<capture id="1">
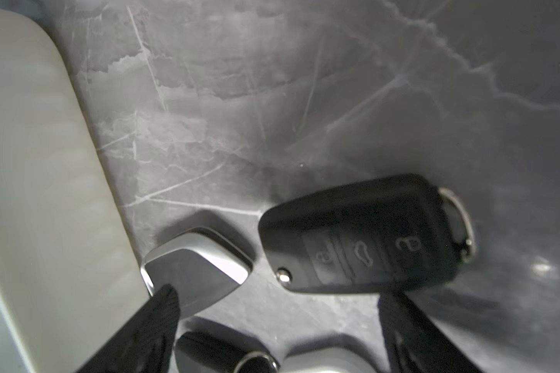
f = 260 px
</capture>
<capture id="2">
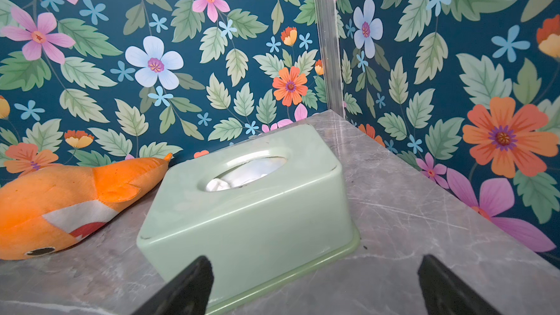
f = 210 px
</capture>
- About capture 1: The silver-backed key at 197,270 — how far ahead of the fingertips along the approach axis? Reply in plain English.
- About 2.8 cm.
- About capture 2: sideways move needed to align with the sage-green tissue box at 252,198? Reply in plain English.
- 4.6 cm left, approximately.
